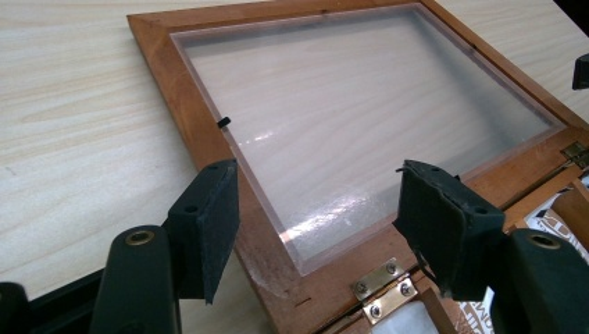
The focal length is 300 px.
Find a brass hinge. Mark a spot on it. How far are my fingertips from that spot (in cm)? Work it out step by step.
Where the fingertips would meet: at (320, 187), depth ≈ 11.4 cm
Brass hinge: at (381, 285), depth ≈ 11.6 cm
Forward = object depth − fingertip depth = 11.6 − 11.4 = 0.2 cm
Right of the fingertips ≈ 2.4 cm
Down from the fingertips ≈ 3.8 cm
Straight-line distance = √(forward² + right² + down²) = √(0.2² + 2.4² + 3.8²) = 4.5 cm
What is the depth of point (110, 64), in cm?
17.4
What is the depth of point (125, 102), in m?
0.167
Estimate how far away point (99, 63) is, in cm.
17.2
